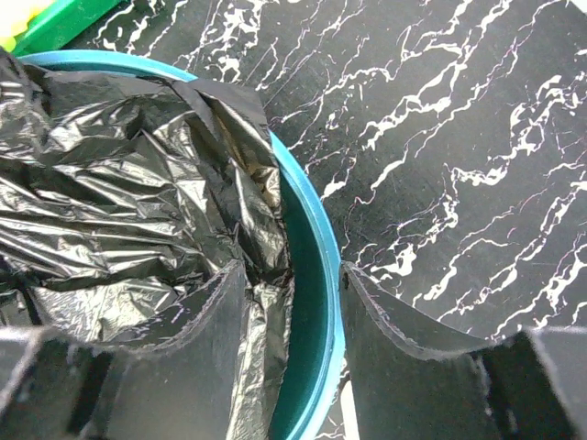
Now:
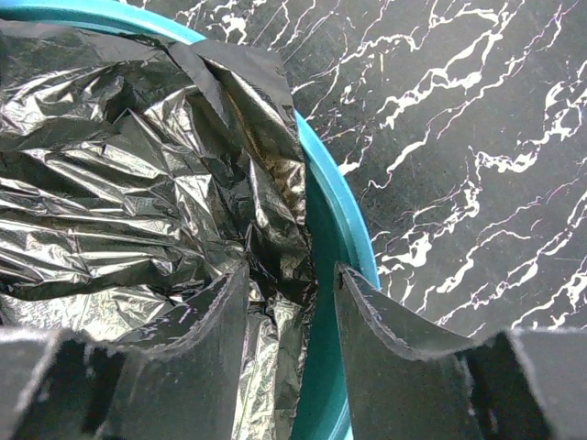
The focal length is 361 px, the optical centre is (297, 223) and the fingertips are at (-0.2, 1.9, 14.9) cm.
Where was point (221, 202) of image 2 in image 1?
[213, 202]
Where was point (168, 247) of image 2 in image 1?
[172, 245]
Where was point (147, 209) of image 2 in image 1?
[155, 213]
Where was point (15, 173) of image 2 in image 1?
[52, 187]
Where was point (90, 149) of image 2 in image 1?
[110, 166]
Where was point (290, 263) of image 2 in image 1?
[271, 254]
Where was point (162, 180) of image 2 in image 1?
[168, 187]
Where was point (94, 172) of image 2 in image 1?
[114, 184]
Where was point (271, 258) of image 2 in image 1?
[255, 251]
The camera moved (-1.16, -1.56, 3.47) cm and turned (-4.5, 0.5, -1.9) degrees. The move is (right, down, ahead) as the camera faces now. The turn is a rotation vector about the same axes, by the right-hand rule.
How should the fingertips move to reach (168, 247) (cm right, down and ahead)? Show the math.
Match in image 1: (172, 245)
Lens distortion: small
Corrected for the turn = (172, 245) rotated by (4.5, -0.5, 1.9) degrees = (168, 212)
Parallax in y = 212 - 247 = -35 px
Pixels from centre = 212 - 223 = -11 px
Depth = (focal length * move down - pixels from centre * move ahead) / parallax = (361 * (-1.56) - (-11) * 3.47) / (-35) = (-563.16 - (-38.17)) / (-35) = -524.99 / (-35) = 15.0 cm
Right of the camera = (x - centre x) * depth / focal length = (168 - 297) * 15.0 / 361 = -5.4 cm
Down from the camera = (y - centre y) * depth / focal length = (247 - 223) * 15.0 / 361 = 1.0 cm
From the fingertips = (right, down, depth) - fingertips = (-5.4, 1.0, 15.0) - (-0.2, 1.9, 14.9) = (-5.2, -0.9, 0.1) cm
Is that point where the fingertips would close? no
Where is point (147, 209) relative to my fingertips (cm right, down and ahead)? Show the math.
Match in image 1: (155, 213)
Lens distortion: small
Corrected for the turn = (155, 213) rotated by (4.5, -0.5, 1.9) degrees = (151, 180)
Parallax in y = 180 - 209 = -29 px
Pixels from centre = 180 - 223 = -43 px
Depth = (focal length * move down - pixels from centre * move ahead) / parallax = (361 * (-1.56) - (-43) * 3.47) / (-29) = (-563.16 - (-149.21)) / (-29) = -413.95 / (-29) = 14.3 cm
Right of the camera = (x - centre x) * depth / focal length = (147 - 297) * 14.3 / 361 = -5.9 cm
Down from the camera = (y - centre y) * depth / focal length = (209 - 223) * 14.3 / 361 = -0.6 cm
From the fingertips = (right, down, depth) - fingertips = (-5.9, -0.6, 14.3) - (-0.2, 1.9, 14.9) = (-5.7, -2.5, -0.6) cm
Is that point where the fingertips would close? no
